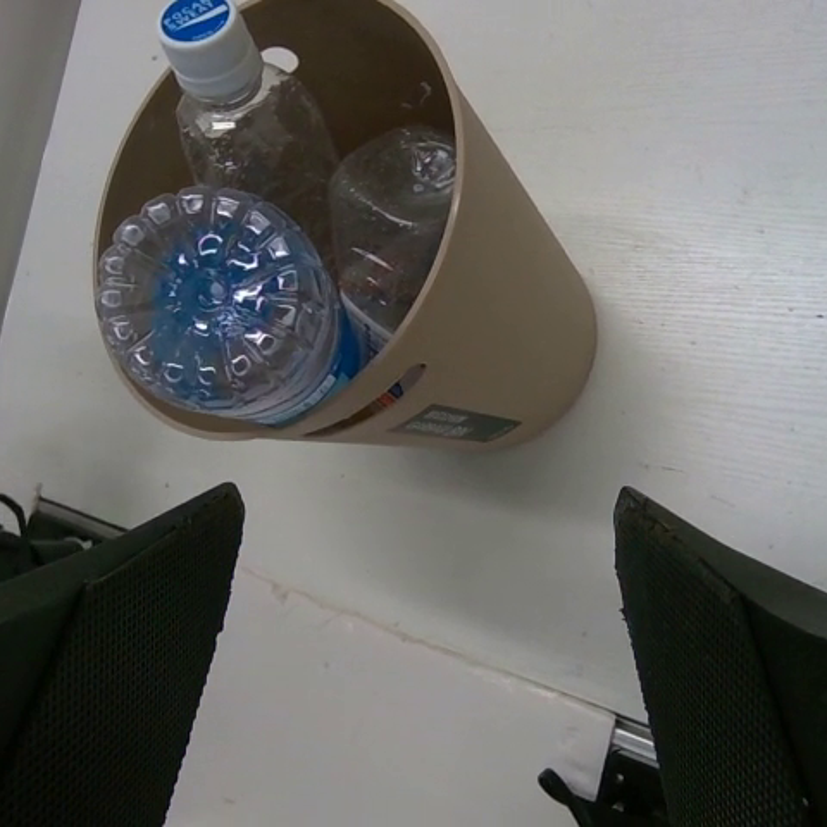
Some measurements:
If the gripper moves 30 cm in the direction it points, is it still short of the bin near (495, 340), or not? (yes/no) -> No.
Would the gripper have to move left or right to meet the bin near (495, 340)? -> right
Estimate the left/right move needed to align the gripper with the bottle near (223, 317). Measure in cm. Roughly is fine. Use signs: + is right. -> -6
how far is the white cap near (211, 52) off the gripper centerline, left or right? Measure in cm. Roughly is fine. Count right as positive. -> -8
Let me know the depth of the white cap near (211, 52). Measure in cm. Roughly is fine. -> 23
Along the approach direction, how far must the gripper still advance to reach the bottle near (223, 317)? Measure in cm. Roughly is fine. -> 6
